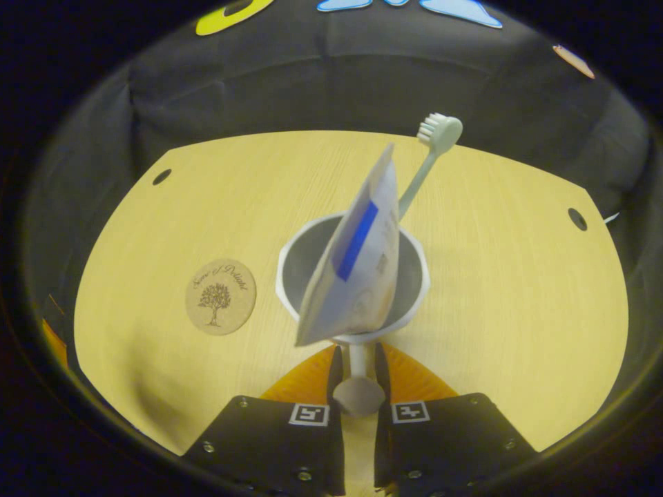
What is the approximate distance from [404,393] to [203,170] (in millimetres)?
447

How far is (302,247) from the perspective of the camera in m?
0.126

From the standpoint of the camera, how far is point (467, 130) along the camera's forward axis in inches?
12.78

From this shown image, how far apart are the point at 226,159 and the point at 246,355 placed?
36.3 centimetres

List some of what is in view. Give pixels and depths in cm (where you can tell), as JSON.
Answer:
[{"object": "cup", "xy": [301, 265], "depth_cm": 12.7}, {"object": "coaster", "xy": [220, 296], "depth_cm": 20.3}, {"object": "toothpaste", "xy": [356, 262]}]

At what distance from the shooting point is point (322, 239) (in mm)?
132

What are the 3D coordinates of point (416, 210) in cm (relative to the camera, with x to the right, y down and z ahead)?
(9.6, -5.0, 23.5)

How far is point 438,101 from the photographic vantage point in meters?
0.297

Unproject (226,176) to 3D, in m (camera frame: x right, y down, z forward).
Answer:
(-0.173, -0.132, 0.313)

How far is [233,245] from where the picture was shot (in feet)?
0.780

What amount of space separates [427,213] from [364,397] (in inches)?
8.56

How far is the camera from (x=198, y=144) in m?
0.419

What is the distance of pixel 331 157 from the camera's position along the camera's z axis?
304 millimetres

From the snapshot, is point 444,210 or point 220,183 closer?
point 444,210

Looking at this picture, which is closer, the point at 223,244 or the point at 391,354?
the point at 391,354

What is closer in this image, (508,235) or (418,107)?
(508,235)

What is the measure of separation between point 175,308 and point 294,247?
200 mm

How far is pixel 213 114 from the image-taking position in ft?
1.454
